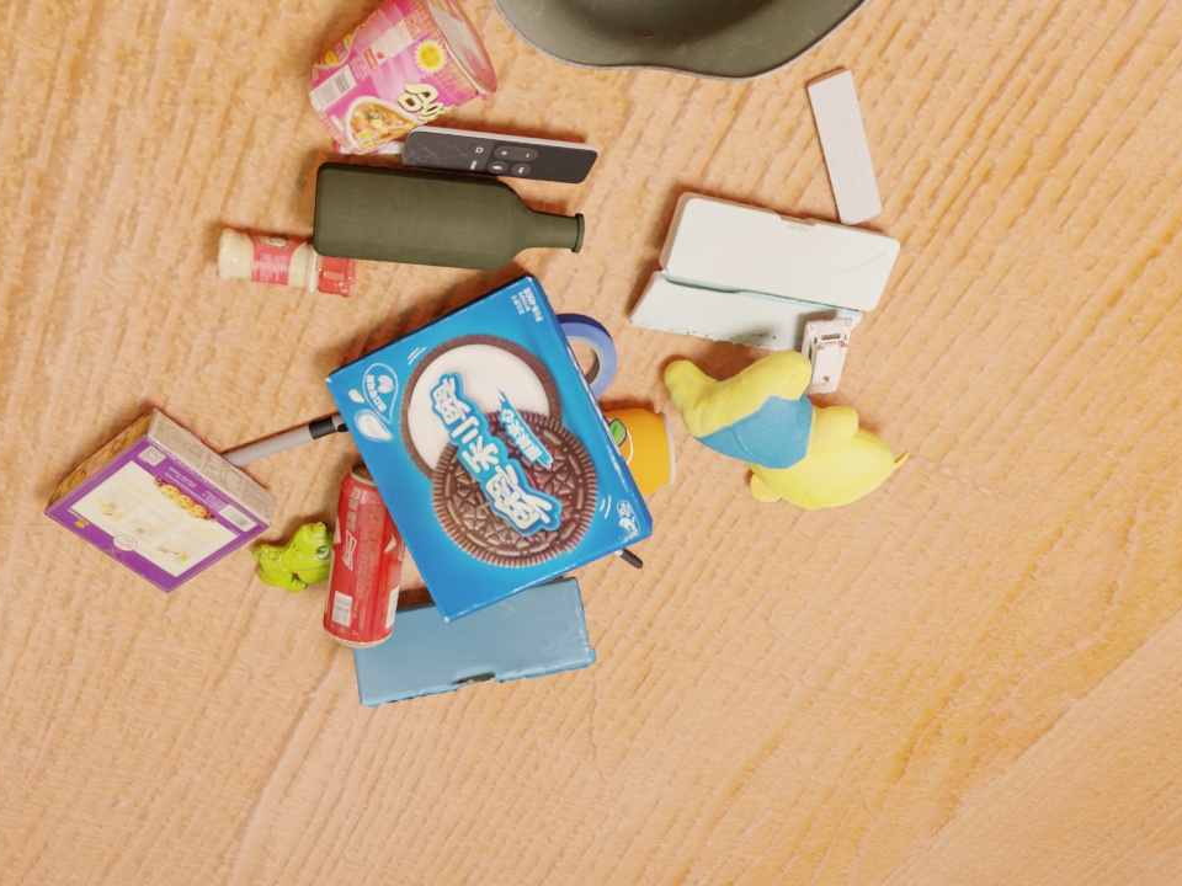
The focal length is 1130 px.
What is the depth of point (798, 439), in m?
0.96
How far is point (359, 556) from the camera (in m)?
1.01
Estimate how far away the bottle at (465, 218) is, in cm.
87.0
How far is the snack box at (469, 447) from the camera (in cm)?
94.8
